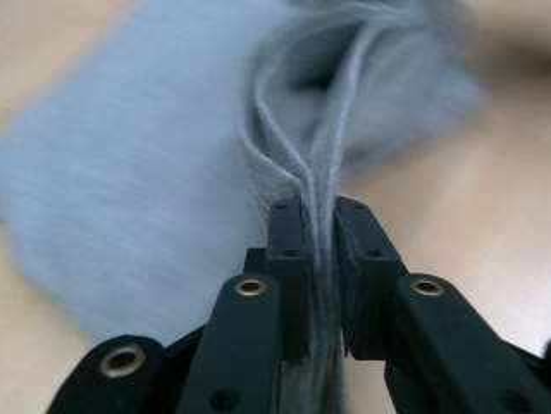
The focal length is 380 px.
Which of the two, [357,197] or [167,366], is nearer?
[167,366]

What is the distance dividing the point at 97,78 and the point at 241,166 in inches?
5.24

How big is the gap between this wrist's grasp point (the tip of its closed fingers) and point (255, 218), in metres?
0.07

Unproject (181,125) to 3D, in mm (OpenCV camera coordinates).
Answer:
(-55, -48, 219)

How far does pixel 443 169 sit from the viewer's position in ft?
0.61

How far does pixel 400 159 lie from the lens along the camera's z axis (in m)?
0.19

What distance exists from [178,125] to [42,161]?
81mm

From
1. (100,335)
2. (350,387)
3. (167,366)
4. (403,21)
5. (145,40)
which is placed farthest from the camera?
(145,40)

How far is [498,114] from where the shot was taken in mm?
203

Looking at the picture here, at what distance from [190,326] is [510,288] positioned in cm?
13.3

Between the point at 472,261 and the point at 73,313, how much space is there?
0.18m

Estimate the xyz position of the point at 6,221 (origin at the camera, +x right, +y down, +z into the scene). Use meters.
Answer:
(-0.142, 0.008, 0.197)

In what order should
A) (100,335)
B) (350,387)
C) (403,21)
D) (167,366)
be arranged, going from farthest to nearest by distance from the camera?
(403,21)
(100,335)
(350,387)
(167,366)

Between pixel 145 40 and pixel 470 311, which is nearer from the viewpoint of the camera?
pixel 470 311

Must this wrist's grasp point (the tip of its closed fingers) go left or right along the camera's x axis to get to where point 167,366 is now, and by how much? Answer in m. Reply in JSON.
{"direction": "left", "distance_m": 0.028}

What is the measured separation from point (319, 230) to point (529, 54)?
215 mm

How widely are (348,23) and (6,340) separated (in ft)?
0.71

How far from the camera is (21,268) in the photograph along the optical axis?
0.18 m

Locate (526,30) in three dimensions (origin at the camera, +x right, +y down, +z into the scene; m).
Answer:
(0.163, -0.115, 0.239)

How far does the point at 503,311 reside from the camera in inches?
5.85

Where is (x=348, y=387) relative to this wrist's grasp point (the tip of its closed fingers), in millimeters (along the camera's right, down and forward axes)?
(16, 58, 22)

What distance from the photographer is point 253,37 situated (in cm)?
25.4

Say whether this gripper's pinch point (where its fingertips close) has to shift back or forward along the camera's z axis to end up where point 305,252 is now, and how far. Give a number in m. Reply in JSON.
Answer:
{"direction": "back", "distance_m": 0.030}

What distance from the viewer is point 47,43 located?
0.29 meters

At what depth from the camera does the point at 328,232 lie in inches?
3.90

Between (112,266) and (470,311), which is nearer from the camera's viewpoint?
(470,311)

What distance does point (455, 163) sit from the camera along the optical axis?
18.9 centimetres
